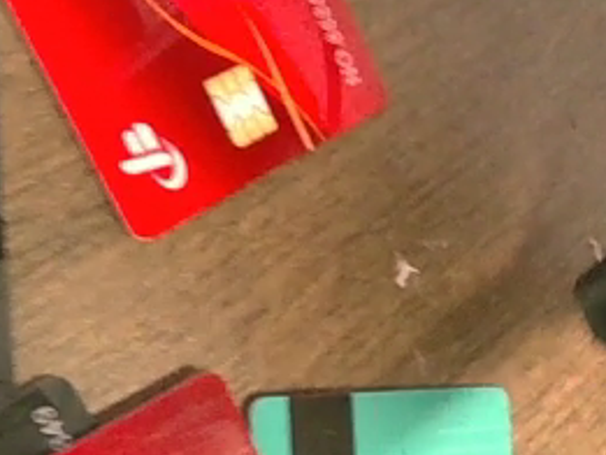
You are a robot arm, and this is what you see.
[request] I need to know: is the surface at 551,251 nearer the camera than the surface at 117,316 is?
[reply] No
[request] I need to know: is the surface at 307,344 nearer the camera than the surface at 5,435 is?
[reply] No
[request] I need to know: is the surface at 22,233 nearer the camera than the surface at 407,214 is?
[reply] Yes
